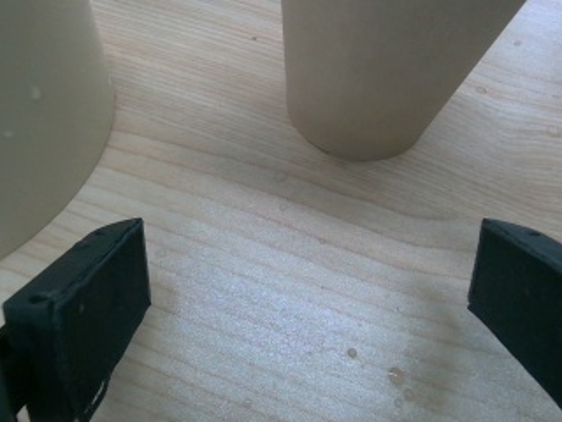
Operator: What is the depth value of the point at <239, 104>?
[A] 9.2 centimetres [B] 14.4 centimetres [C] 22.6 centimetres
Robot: [B]
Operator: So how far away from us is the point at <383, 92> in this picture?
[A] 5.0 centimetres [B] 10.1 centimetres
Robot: [B]
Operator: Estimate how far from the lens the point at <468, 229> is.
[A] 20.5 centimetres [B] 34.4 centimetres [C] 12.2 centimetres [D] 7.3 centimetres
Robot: [C]
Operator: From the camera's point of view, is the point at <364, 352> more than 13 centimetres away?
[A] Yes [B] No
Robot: [B]
